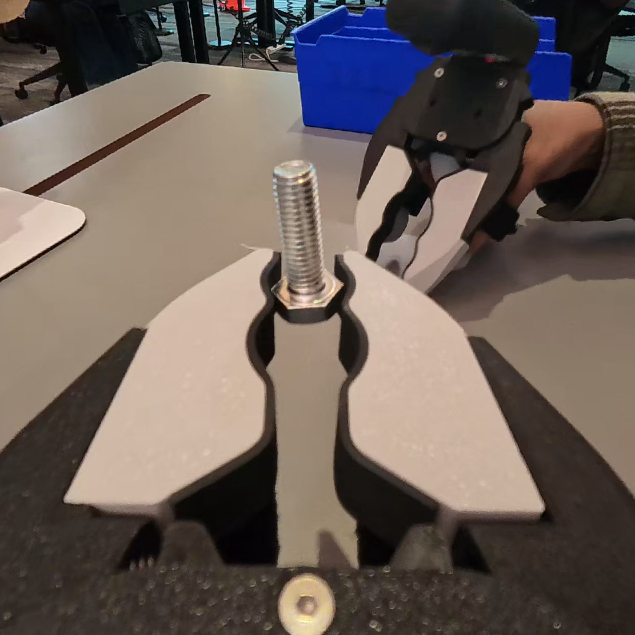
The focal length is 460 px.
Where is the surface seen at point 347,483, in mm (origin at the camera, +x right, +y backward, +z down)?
(5, -77, 27)

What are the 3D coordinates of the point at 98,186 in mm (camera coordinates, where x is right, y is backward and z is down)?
(-209, -426, -126)

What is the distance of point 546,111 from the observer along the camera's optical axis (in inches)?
11.43

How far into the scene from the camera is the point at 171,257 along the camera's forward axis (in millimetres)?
341

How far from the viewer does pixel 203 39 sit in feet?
10.193

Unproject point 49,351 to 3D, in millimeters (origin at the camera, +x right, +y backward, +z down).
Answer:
(-157, -268, 19)

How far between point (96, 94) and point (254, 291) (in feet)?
2.242

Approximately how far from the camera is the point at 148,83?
0.680 m

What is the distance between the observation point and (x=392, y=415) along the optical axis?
0.078m

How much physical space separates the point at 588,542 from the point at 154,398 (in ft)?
0.221

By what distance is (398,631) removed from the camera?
50mm

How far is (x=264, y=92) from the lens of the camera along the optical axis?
25.87 inches

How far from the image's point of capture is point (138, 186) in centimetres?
42.8

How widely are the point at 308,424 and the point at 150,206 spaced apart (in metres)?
0.267

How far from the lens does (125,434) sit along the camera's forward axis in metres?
0.073
